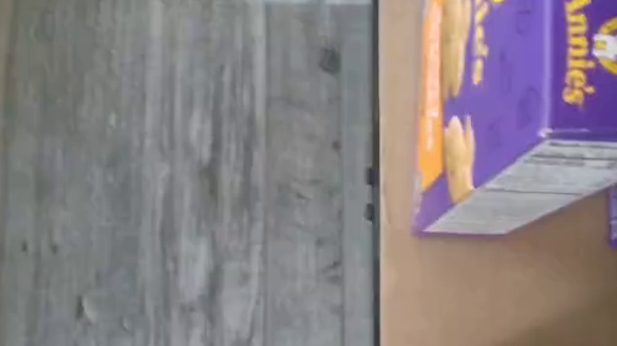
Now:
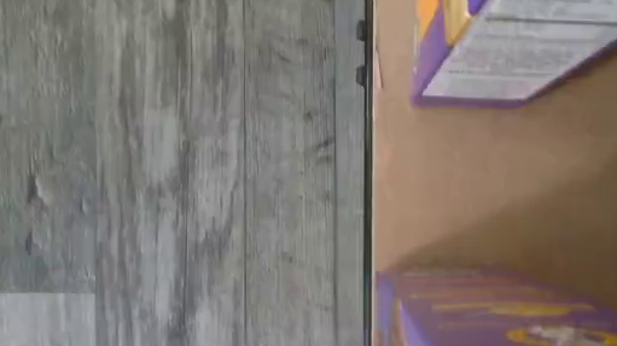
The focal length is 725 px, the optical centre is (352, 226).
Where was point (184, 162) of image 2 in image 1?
[213, 282]
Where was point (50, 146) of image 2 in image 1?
[98, 270]
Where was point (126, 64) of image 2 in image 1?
[166, 201]
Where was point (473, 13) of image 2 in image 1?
[476, 187]
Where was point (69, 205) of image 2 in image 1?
[112, 321]
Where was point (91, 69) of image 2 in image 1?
[136, 205]
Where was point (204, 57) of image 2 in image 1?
[232, 194]
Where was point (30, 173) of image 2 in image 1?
[79, 294]
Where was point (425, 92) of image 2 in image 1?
[426, 229]
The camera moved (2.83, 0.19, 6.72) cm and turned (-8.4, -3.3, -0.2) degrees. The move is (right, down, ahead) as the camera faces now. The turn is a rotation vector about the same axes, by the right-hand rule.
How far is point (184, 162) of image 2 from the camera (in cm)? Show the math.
Same point in image 1: (213, 282)
Lens distortion: small
With the camera's turn undone = (213, 282) rotated by (8.4, 3.3, 0.2) degrees = (256, 175)
Disparity in x = 256 - 184 = 72 px
Pixels from centre = 256 - 352 = -96 px
Depth = (focal length * move right - pixels from centre * move ahead) / disparity = (725 * 2.83 - (-96) * 6.72) / 72 = (2051.75 - (-645.12)) / 72 = 2696.87 / 72 = 37.5 cm
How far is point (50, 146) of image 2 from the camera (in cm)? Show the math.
Same point in image 1: (98, 270)
Lens distortion: small
With the camera's turn undone = (98, 270) rotated by (8.4, 3.3, 0.2) degrees = (144, 163)
Disparity in x = 144 - 50 = 94 px
Pixels from centre = 144 - 352 = -208 px
Depth = (focal length * move right - pixels from centre * move ahead) / disparity = (725 * 2.83 - (-208) * 6.72) / 94 = (2051.75 - (-1397.76)) / 94 = 3449.51 / 94 = 36.7 cm
